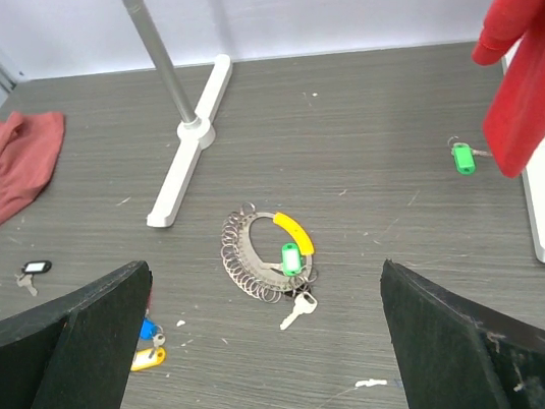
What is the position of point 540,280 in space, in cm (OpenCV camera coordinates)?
(28.8, 8.2, 42.4)

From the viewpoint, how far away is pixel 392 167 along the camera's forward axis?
0.551m

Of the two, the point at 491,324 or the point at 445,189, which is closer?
the point at 491,324

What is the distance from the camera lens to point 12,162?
72.7cm

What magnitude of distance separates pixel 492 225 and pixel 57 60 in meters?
0.903

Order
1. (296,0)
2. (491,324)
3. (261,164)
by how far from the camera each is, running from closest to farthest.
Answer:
(491,324), (261,164), (296,0)

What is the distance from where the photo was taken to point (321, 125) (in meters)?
0.626

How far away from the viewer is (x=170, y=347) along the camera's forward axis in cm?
47.2

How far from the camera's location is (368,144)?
0.584 metres

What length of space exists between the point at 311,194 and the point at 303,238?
0.073 metres

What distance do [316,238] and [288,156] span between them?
0.497ft

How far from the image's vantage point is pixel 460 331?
0.086 metres

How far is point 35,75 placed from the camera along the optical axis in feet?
3.052

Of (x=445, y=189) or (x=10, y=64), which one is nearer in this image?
(x=445, y=189)

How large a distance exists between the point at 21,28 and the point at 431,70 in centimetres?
80.2

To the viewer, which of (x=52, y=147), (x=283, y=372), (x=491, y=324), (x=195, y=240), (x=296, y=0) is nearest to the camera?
(x=491, y=324)

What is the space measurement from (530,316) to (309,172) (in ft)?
1.047

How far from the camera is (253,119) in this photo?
669 mm

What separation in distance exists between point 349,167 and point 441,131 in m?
0.139

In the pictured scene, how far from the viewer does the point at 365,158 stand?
0.571 meters

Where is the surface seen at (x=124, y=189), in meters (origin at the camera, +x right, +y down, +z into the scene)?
(-0.238, -0.024, 0.644)

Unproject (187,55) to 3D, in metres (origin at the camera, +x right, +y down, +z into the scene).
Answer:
(-0.169, -0.297, 0.808)

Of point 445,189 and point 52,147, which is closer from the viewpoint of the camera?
point 445,189
